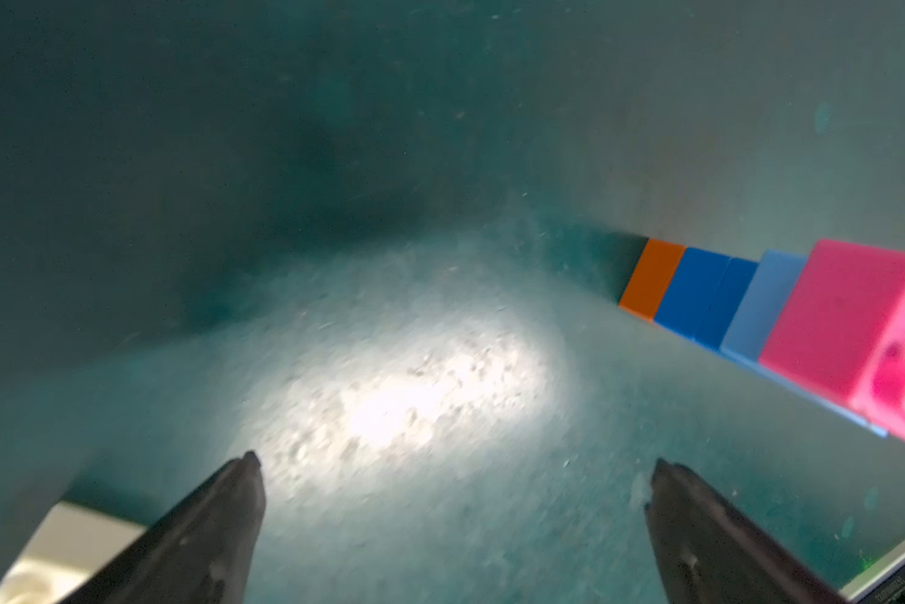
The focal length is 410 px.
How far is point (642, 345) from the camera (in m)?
0.187
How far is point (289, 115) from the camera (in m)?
0.121
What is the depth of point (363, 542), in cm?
15.7
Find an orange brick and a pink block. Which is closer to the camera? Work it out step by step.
Orange brick: pixel (660, 258), depth: about 16.7 cm
Pink block: pixel (875, 330), depth: about 8.3 cm
Depths: 8.3 < 16.7
Closer to the camera: pink block
